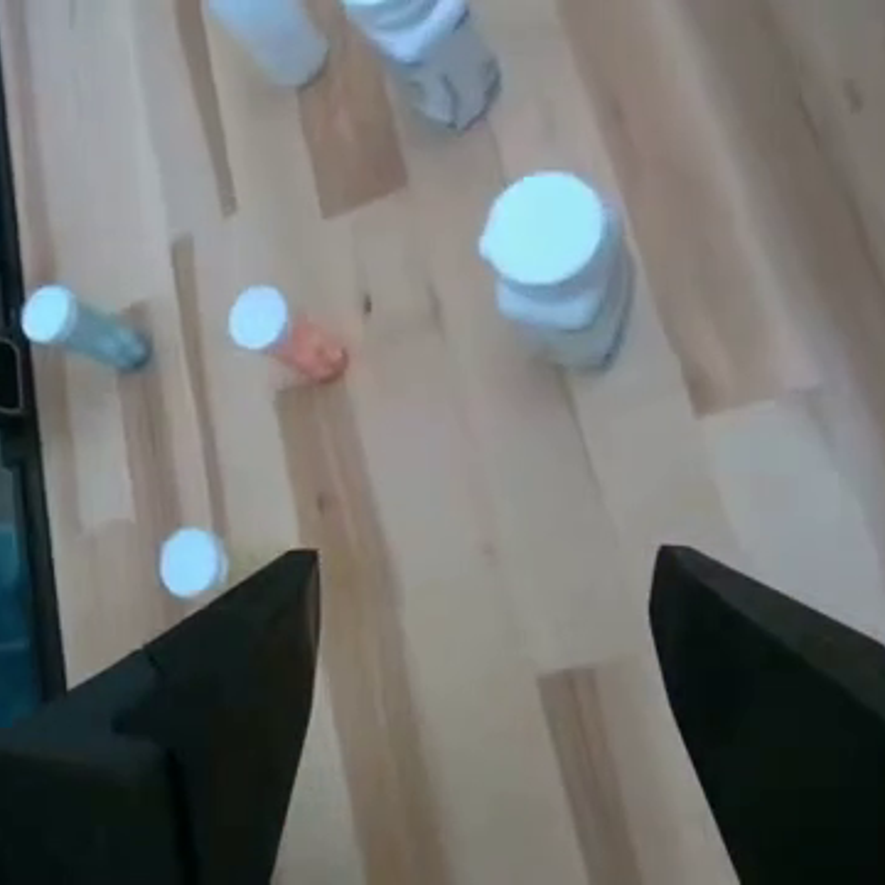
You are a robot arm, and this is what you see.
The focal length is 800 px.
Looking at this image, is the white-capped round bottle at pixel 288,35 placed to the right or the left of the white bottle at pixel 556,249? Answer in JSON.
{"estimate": "left"}
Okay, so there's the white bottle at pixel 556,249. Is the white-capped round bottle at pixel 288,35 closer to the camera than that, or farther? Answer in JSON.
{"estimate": "farther"}
